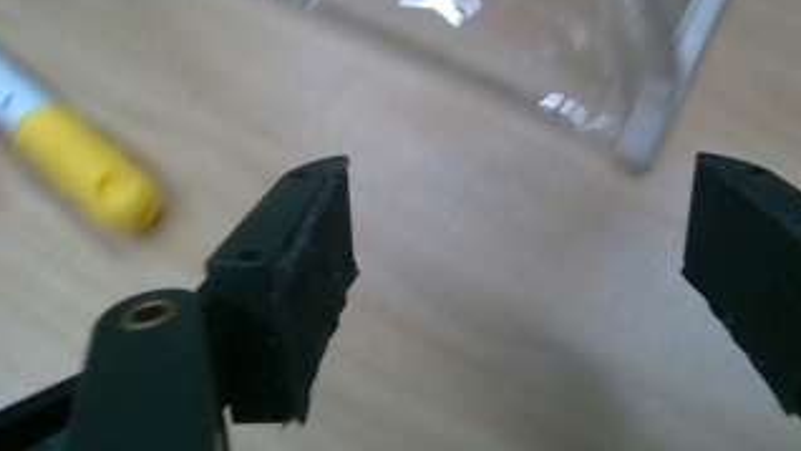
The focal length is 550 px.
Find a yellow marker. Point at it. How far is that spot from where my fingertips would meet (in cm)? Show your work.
Where the fingertips would meet: at (516, 183), depth ≈ 11.2 cm
Yellow marker: at (94, 172), depth ≈ 14.1 cm
Forward = object depth - fingertip depth = 14.1 - 11.2 = 2.9 cm
Right of the fingertips ≈ -10.7 cm
Down from the fingertips ≈ -0.1 cm
Total distance = √(forward² + right² + down²) = √(2.9² + (-10.7)² + (-0.1)²) = 11.1 cm
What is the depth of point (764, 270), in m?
0.076
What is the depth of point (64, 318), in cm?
13.5
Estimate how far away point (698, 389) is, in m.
0.127
